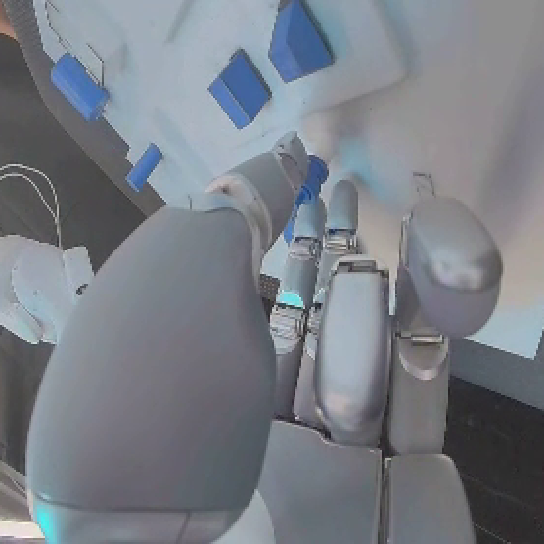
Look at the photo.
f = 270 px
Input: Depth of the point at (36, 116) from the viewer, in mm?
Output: 865 mm
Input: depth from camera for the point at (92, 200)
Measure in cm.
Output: 94.7 cm
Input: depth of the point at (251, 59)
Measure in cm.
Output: 10.3 cm
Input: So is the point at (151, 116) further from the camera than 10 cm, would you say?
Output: Yes
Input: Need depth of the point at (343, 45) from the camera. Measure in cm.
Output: 7.9 cm
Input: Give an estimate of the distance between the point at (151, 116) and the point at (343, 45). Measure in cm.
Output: 18.7 cm
